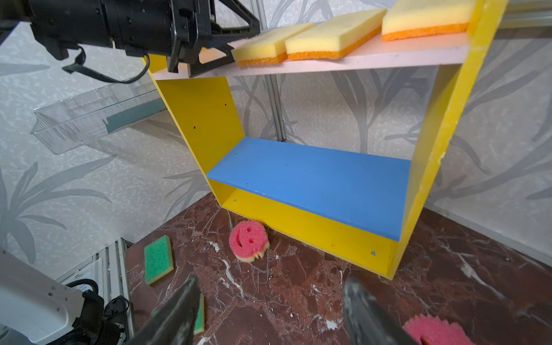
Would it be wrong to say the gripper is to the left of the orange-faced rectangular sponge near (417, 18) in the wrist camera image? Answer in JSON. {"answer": "no"}
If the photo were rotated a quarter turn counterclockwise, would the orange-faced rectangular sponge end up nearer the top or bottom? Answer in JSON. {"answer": "top"}
